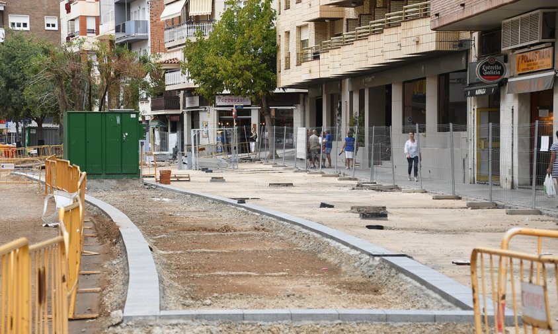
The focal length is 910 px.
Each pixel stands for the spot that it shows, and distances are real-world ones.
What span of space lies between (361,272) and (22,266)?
6.15 m

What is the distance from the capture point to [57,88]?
153 feet

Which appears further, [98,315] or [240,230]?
[240,230]

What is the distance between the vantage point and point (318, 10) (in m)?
44.0

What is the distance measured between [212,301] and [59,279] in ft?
8.87

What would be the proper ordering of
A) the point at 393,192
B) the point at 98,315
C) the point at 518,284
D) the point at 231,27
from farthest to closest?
the point at 231,27
the point at 393,192
the point at 98,315
the point at 518,284

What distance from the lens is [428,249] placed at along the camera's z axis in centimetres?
1189

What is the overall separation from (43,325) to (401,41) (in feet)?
86.1

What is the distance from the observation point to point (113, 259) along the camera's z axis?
1181 cm

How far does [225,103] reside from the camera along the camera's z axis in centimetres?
5612

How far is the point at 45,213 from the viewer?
61.4 ft

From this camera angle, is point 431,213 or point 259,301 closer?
point 259,301

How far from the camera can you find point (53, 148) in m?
46.1

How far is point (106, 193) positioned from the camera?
25625 millimetres

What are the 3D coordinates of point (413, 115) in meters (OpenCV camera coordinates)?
(5.22, -2.01, 35.44)

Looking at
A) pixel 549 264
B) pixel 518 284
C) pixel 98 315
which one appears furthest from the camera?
pixel 98 315

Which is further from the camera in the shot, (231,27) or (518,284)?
(231,27)

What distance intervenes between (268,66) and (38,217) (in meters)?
35.1

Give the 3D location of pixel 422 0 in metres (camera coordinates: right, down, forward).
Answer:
(5.04, -5.85, 32.12)

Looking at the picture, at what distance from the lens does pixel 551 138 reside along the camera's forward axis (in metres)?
18.4

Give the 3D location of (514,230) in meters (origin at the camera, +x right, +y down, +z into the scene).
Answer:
(1.44, 0.39, 5.59)

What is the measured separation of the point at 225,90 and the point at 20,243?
55.6 m

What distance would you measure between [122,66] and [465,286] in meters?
41.7
